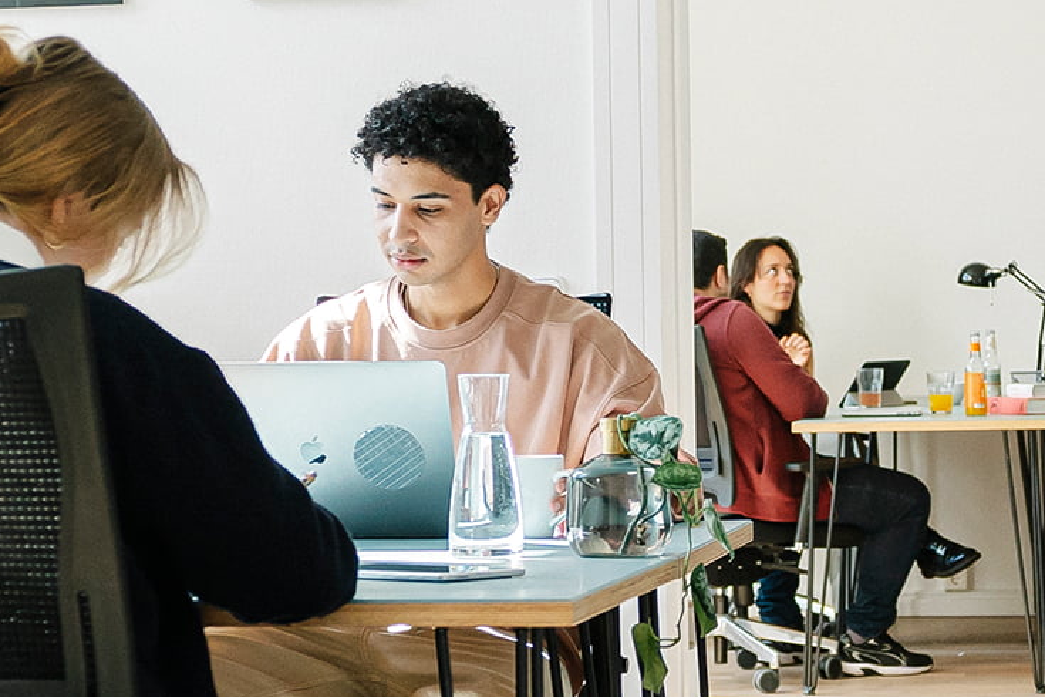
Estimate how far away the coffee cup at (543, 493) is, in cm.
255.5
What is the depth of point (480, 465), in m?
2.223
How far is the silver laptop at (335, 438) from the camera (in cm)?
242.8
